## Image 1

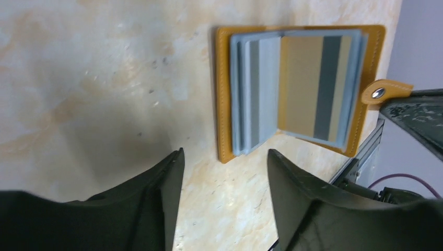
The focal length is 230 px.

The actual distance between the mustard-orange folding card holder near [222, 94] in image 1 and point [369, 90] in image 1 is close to 10.4 centimeters.
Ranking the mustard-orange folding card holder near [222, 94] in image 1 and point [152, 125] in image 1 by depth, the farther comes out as the mustard-orange folding card holder near [222, 94] in image 1.
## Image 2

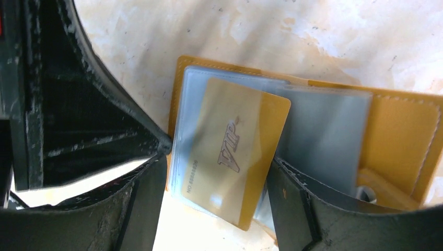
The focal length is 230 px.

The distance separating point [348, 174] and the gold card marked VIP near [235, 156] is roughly 6.0 centimeters.
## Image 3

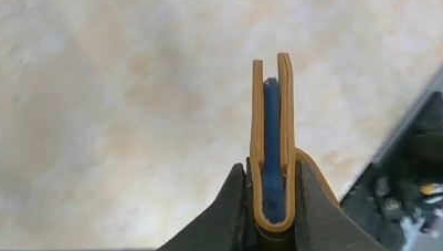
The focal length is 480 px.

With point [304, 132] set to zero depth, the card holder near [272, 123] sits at -28.3 centimeters.
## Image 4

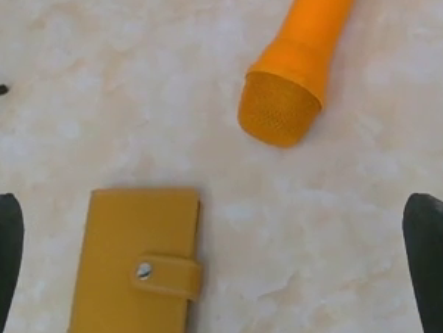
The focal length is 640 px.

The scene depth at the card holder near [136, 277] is 38.0 centimeters.
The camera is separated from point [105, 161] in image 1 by 12.3 centimeters.
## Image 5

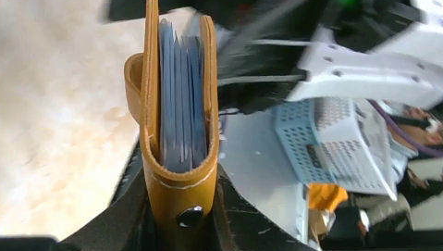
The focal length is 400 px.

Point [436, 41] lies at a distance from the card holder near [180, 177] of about 38.7 centimeters.
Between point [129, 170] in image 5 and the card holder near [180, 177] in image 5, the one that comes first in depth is the card holder near [180, 177] in image 5.
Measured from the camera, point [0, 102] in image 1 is 8.8 centimeters away.
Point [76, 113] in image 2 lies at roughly 10.6 centimeters from the camera.
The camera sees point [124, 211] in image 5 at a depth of 9.4 centimeters.
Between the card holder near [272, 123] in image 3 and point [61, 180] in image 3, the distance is 17.9 centimeters.
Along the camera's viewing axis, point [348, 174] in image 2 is 11.3 centimeters out.
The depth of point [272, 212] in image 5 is 76.4 centimeters.
